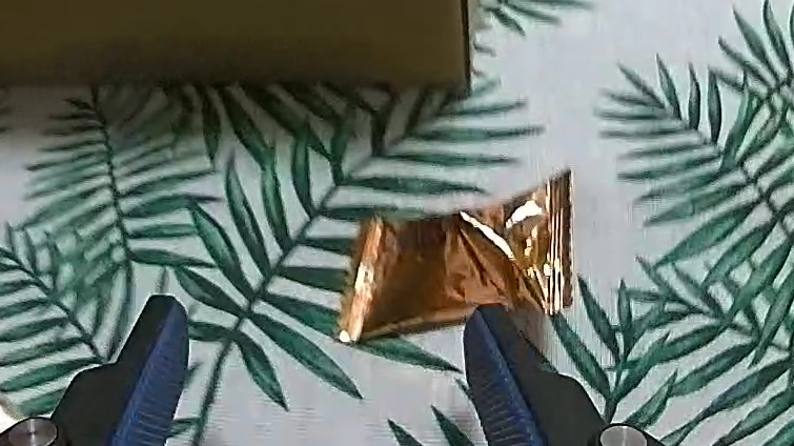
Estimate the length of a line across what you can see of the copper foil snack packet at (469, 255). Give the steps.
Physical size ≈ 5.9 cm
Edges: (350, 272), (570, 241)
Size in the image = √((570 − 350)² + (272 − 241)²) = 222 px
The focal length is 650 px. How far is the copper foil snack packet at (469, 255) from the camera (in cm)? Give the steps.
Depth = focal length × physical size / size in the image = 650 × 5.9 / 222 = 17.3 cm
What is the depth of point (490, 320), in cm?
11.0
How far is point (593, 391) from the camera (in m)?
0.136
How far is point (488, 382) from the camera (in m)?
0.102
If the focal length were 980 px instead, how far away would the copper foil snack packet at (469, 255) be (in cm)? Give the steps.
Depth = focal length × physical size / size in the image = 980 × 5.9 / 222 = 26.0 cm
